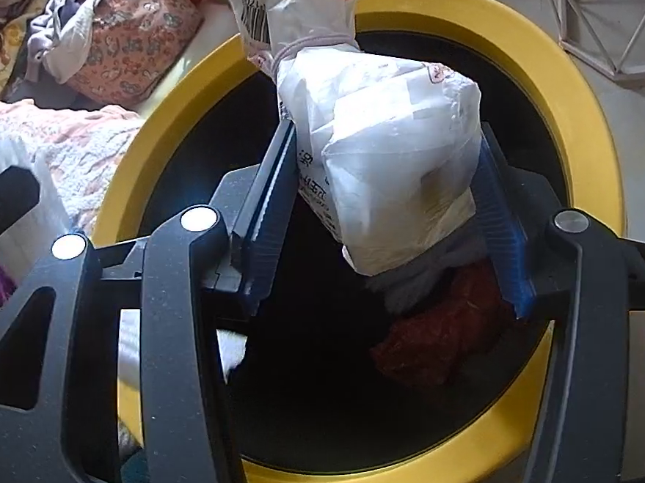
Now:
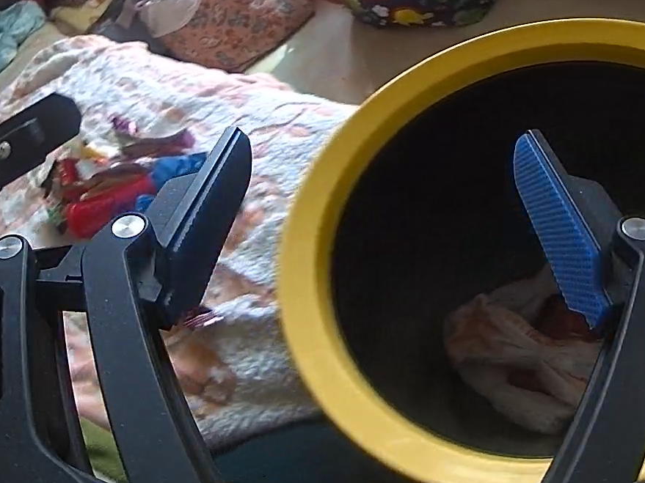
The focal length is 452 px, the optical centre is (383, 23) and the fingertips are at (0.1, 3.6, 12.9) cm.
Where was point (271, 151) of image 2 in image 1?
[100, 185]
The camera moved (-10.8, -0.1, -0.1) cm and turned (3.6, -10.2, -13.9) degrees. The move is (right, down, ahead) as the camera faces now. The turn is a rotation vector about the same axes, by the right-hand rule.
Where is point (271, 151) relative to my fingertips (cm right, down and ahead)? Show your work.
In image 1: (100, 185)
Lens distortion: too large to triangulate
Estimated depth ~ 31.8 cm
Right of the camera ~ -8.3 cm
Down from the camera ~ 9.5 cm
From the fingertips = (right, down, depth) - fingertips = (-8.3, 9.5, 31.8) - (0.1, 3.6, 12.9) = (-8.4, 5.9, 18.9) cm
Between the fingers? no
